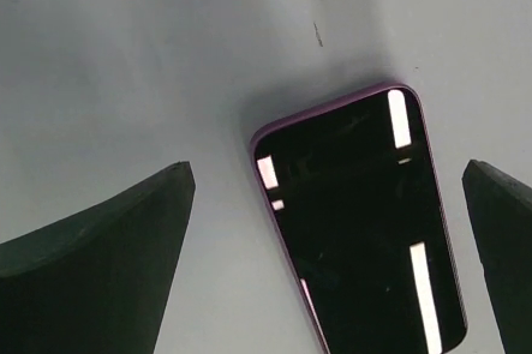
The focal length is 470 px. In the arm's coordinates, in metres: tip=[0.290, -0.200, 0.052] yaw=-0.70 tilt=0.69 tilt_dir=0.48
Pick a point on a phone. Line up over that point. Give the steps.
Phone: pixel (345, 169)
Going straight down, the gripper lands at: (301, 133)
Gap right in the picture: about 0.018 m
Gap up in the picture: about -0.017 m
Picture right, in the arm's axes = (cos(yaw), sin(yaw)) = (cos(-0.70), sin(-0.70)) = (0.765, -0.644)
Picture up, in the arm's axes = (-sin(yaw), cos(yaw)) = (0.644, 0.765)
Move = gap right * picture right + gap up * picture up = 0.018 * (0.765, -0.644) + (-0.017) * (0.644, 0.765) = (0.003, -0.025) m
Target = tip + move = (0.290, -0.200) + (0.003, -0.025) = (0.293, -0.225) m
Distance to move = sqrt(0.003^2 + (-0.025)^2) = 0.025 m
Lined up to begin with (within 0.02 m)? 0.025 >= 0.02, so no
